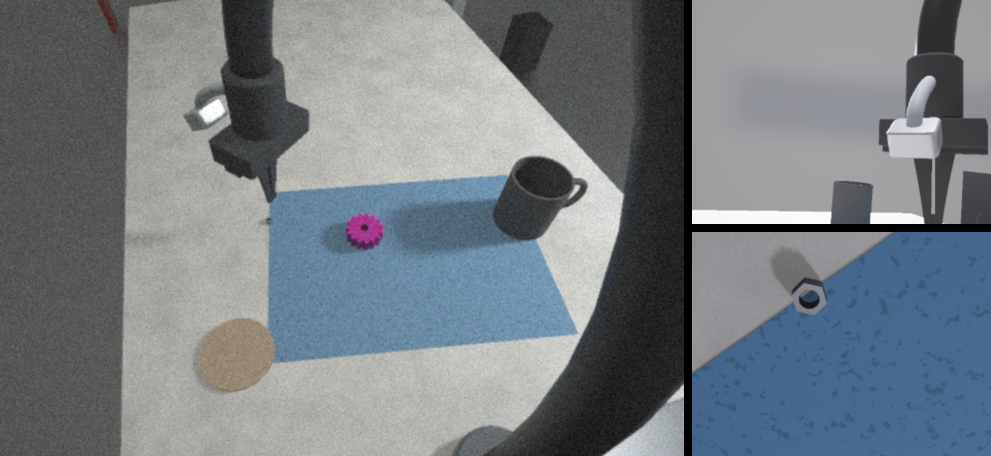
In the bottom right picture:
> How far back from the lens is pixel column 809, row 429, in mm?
188
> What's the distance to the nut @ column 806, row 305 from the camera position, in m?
0.161
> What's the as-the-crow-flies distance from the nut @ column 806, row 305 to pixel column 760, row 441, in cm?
5.9
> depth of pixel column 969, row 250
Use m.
0.158
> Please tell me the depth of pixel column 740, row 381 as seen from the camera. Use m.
0.177
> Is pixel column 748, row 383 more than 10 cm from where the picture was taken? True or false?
true
